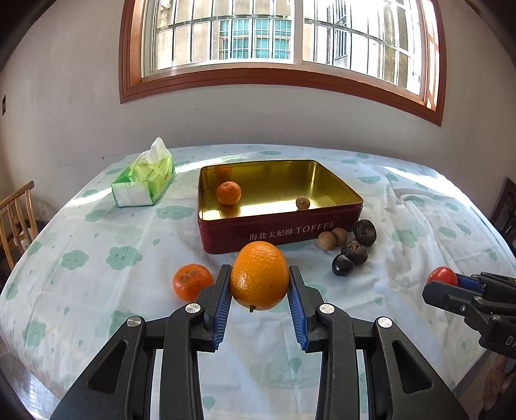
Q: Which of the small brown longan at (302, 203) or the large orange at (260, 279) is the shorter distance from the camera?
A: the large orange
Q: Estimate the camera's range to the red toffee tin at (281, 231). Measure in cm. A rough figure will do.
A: 25 cm
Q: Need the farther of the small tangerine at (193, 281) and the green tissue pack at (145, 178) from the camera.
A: the green tissue pack
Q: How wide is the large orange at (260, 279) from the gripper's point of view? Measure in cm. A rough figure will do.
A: 3 cm
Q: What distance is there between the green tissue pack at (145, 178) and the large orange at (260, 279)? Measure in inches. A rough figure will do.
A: 13 in
